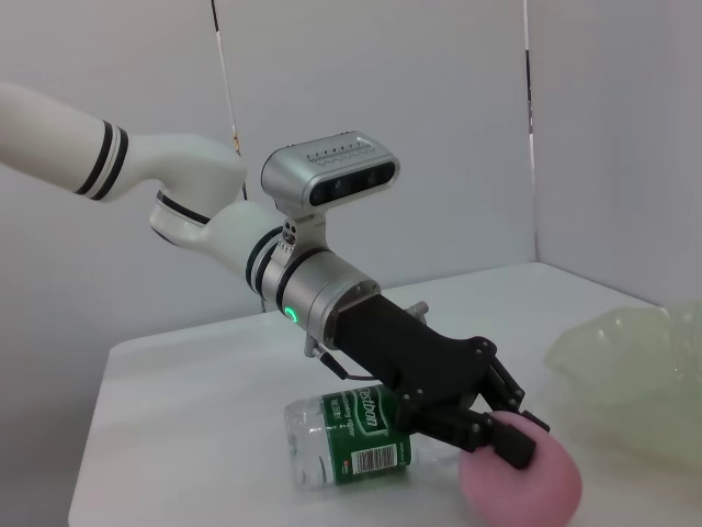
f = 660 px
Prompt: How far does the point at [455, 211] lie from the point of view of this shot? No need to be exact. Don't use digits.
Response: nine hundred twenty millimetres

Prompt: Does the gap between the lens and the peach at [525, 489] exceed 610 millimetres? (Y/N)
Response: N

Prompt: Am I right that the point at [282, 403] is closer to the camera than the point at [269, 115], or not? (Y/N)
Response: Y

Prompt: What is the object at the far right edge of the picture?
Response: It is a translucent, pale green item with a wavy rim, which looks like a bowl.

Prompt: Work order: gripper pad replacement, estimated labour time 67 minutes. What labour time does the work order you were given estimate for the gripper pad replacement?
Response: The work order estimates 67 minutes of labour.

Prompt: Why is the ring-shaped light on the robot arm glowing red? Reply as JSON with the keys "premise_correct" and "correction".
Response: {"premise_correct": false, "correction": "The ring-shaped light on the arm is glowing green, not red."}

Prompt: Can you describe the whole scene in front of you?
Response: A white robot arm with a silver camera mounted on it reaches over a white table, and its black gripper is at a pink, rounded object. A clear bottle with a green label lies on its side nearby, and a translucent pale green item with a wavy edge is also on the table. Plain light grey panels stand behind and beside the table.

